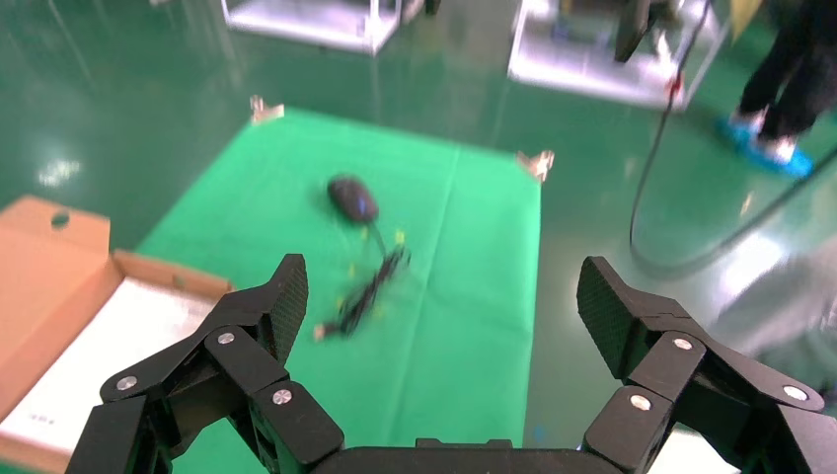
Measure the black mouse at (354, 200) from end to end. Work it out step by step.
Actual size ≈ 8.9 cm
Edge pixels: (334, 178), (373, 221)
Size in the image = √((373 − 334)² + (221 − 178)²) = 58 px
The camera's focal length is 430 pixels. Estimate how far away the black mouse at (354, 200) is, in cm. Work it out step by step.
Distance = focal length × actual size ÷ size in the image = 430 × 8.9 ÷ 58 = 66.0 cm
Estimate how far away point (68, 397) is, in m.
0.46
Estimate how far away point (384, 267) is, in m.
0.58
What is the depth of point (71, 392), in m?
0.47
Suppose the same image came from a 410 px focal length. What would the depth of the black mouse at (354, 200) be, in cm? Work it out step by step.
Distance = focal length × actual size ÷ size in the image = 410 × 8.9 ÷ 58 = 62.9 cm
